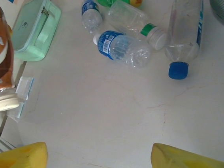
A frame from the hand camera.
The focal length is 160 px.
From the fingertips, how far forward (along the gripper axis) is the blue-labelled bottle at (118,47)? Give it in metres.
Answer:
approx. 0.280 m
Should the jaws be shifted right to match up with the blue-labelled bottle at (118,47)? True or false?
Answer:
true
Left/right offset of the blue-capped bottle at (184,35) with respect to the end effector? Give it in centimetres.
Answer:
right 14.8 cm
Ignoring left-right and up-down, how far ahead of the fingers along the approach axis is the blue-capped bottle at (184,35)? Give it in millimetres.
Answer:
approx. 215 mm
